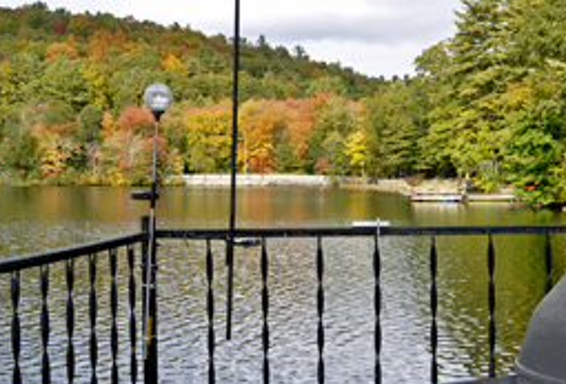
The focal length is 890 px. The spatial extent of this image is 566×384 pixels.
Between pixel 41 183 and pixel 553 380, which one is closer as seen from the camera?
pixel 553 380

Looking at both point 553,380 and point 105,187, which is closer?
point 553,380

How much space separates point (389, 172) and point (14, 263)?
4157 centimetres

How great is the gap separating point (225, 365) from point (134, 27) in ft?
128

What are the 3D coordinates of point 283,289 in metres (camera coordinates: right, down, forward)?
(0.02, 1.52, 14.06)

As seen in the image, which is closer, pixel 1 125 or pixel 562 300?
pixel 562 300

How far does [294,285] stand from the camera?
1450cm

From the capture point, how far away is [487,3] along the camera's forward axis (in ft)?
99.2

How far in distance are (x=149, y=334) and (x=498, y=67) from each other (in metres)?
28.1

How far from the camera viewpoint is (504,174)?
92.6 ft

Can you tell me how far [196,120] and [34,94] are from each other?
739 centimetres

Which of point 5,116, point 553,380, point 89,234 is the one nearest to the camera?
point 553,380

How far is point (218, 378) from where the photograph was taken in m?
8.95

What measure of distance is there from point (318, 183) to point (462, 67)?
52.1 ft

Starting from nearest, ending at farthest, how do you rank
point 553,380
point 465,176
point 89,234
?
point 553,380 < point 89,234 < point 465,176

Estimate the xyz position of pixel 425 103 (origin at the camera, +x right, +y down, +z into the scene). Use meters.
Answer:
(6.35, -3.96, 39.42)

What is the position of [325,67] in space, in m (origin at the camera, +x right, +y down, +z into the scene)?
(2.77, -8.07, 57.76)

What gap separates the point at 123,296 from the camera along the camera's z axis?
47.5 ft

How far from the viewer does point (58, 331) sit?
11.4 metres

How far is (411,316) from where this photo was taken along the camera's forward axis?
37.6ft

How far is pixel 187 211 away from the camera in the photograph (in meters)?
27.6

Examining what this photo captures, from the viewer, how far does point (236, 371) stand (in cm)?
918

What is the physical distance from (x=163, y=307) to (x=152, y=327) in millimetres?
9820
